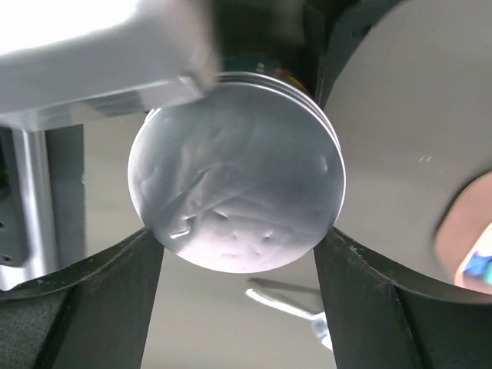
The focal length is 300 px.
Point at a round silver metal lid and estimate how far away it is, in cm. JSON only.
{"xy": [236, 171], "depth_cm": 10.8}
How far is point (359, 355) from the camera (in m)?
0.090
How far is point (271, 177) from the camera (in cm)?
10.9
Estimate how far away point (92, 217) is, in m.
0.252
